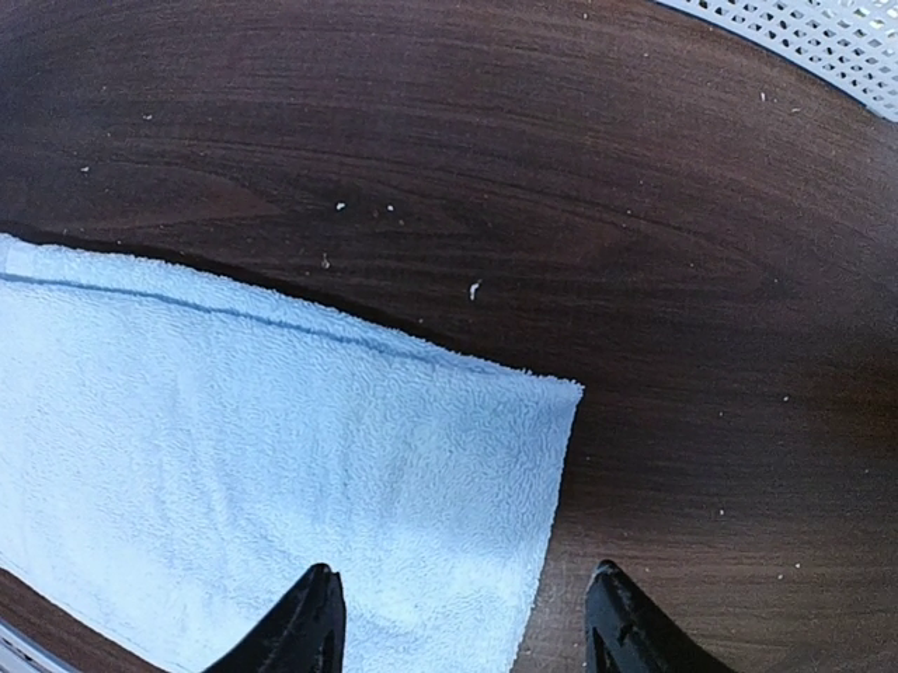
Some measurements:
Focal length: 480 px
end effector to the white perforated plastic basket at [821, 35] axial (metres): 0.152
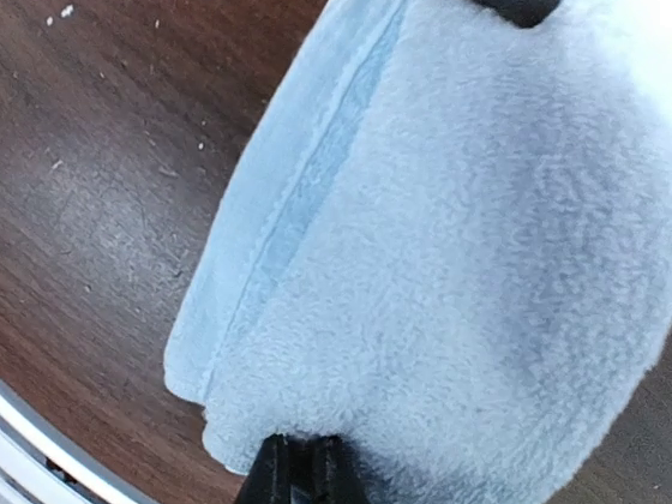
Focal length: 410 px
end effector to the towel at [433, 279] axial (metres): 0.019
